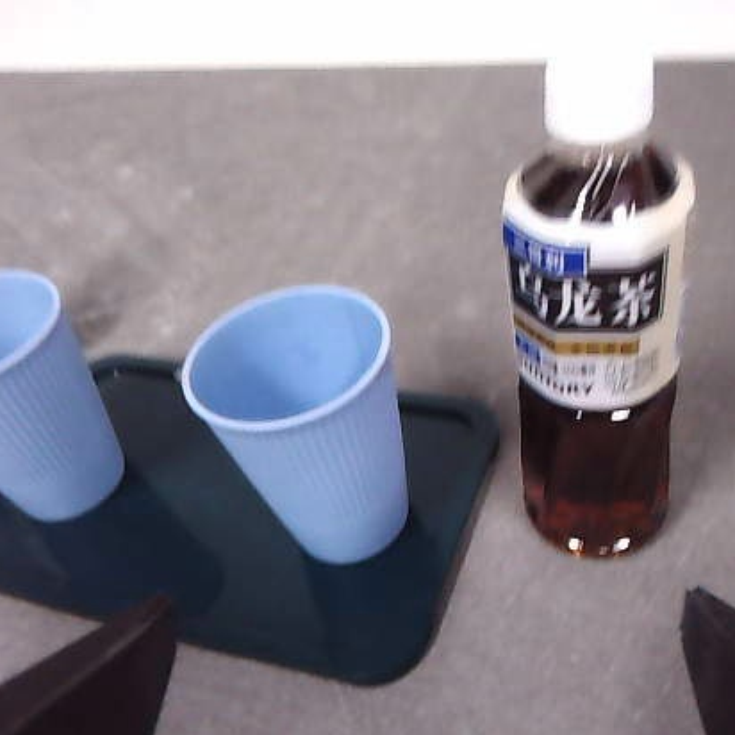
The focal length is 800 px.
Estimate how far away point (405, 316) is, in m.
0.489
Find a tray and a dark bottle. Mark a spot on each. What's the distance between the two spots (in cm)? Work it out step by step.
Tray: at (380, 625), depth ≈ 34.6 cm
Dark bottle: at (602, 322), depth ≈ 25.6 cm
Difference in the image plane ≈ 14.1 cm
Depth difference = 34.6 - 25.6 = 9.0 cm
Total distance = sqrt(difference in the image plane^2 + depth difference^2) = sqrt(14.1^2 + 9.0^2) = 16.7 cm
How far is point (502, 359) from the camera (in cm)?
45.2
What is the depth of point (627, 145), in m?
0.232
